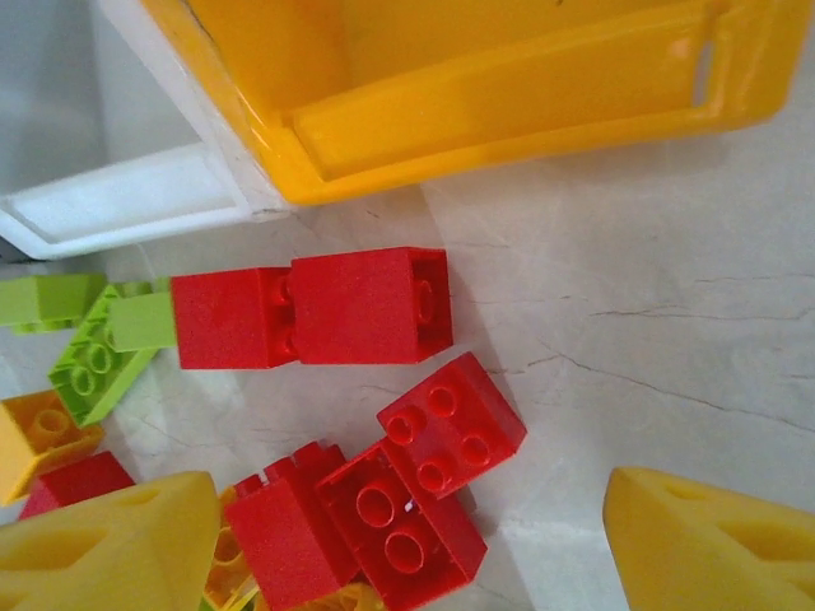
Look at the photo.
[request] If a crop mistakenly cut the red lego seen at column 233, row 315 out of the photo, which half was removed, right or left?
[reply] Left.
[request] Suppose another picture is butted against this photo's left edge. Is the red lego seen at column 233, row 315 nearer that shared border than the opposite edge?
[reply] Yes.
